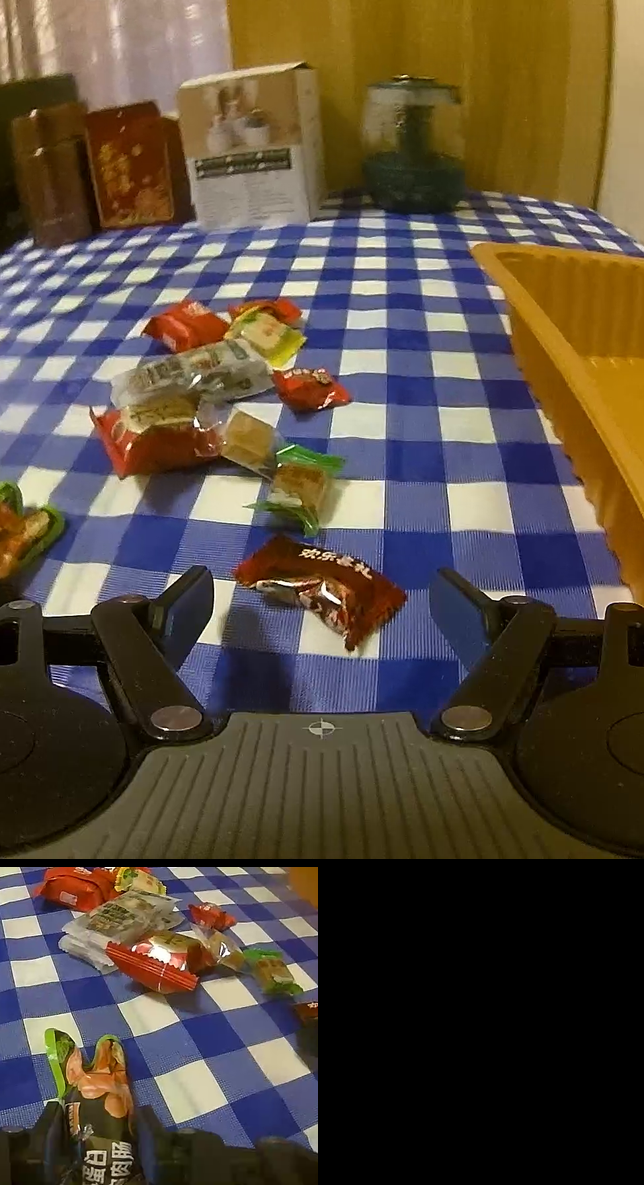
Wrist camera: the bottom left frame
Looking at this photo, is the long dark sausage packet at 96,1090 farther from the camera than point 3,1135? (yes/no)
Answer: Yes
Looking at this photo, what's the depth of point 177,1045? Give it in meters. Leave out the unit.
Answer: 0.208
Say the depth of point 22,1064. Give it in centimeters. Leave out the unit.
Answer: 18.6
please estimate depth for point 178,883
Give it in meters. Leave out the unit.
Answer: 0.342
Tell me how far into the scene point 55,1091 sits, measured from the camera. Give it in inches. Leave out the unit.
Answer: 7.0
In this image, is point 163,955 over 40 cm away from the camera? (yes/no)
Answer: No
